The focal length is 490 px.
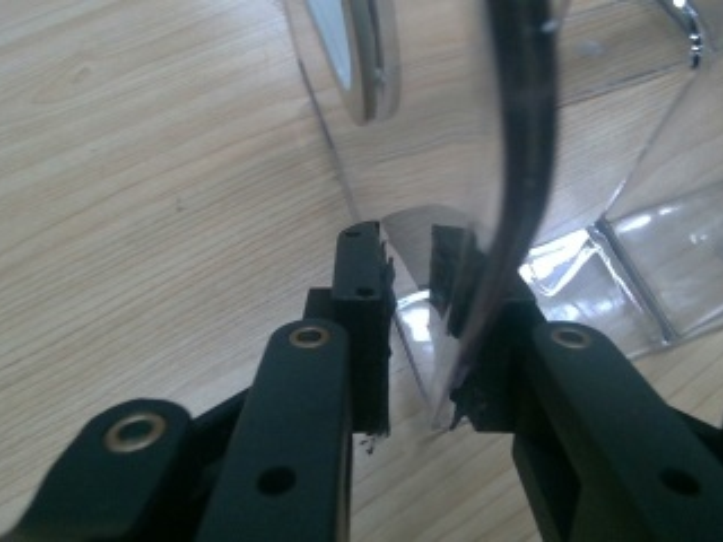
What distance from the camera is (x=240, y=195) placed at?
189mm

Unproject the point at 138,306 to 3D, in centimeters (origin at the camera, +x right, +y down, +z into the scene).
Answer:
(-7.7, 1.2, 17.4)

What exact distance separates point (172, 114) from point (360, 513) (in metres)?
0.171

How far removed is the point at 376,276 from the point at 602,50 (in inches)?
6.98

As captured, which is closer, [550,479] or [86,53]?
[550,479]

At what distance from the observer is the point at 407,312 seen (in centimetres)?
16.2

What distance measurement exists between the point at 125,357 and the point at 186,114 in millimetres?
103

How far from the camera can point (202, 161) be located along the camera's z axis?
19.7 cm

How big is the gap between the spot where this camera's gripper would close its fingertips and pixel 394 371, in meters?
0.062

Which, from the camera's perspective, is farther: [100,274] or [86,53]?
[86,53]

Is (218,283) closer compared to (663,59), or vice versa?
(218,283)

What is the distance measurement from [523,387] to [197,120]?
176 mm

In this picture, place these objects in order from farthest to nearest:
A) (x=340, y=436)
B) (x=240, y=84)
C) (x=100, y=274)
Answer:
(x=240, y=84) → (x=100, y=274) → (x=340, y=436)

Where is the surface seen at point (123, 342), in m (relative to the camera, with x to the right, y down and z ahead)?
(-0.080, 0.024, 0.169)

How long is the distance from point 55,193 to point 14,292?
42mm

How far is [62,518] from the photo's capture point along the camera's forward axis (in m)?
0.050

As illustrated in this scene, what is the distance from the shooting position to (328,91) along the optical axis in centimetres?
20.4

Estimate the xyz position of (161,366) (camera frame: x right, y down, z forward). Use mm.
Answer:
(-66, 32, 165)

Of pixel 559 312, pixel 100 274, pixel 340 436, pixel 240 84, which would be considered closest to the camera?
pixel 340 436

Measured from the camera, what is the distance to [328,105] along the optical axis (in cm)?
20.2

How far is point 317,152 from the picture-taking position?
7.65 inches

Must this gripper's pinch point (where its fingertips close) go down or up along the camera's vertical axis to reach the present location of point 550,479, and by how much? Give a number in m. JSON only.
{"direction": "down", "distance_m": 0.037}

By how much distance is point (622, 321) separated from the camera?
0.157 meters

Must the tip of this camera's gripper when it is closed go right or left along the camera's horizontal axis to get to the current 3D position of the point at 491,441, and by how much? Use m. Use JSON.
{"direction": "right", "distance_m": 0.030}

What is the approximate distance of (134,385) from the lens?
16.3cm

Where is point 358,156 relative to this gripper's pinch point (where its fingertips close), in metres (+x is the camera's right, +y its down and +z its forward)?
(-0.010, -0.039, 0.082)

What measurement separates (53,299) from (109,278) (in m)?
0.021
